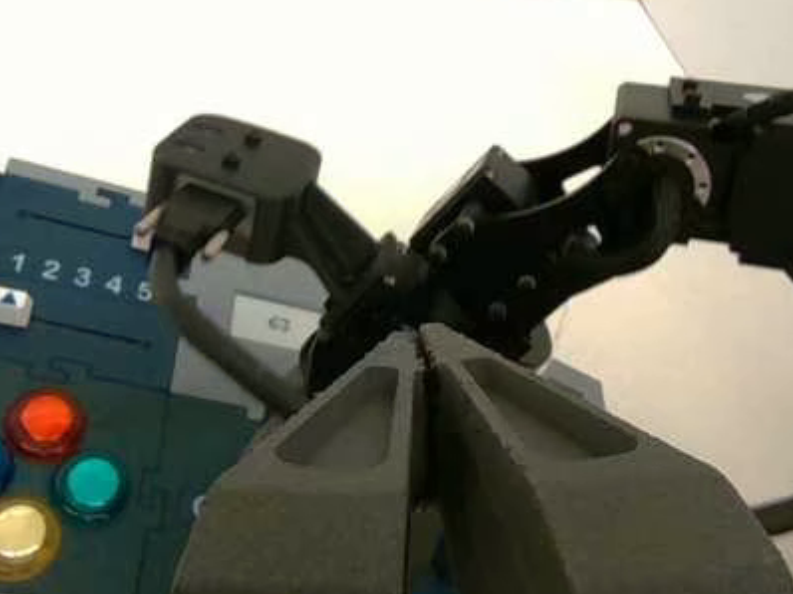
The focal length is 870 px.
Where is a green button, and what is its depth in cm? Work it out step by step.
Location: (92, 479)
Edge pixels: (56, 488), (124, 488)
Apparent size = 124 - 56 = 68 px
Real size ≈ 2.6 cm
Distance from the camera = focal length × real size / apparent size = 870 × 2.6 / 68 = 33.3 cm
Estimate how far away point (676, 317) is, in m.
0.695
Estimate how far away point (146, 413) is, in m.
0.385
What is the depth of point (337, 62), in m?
0.709
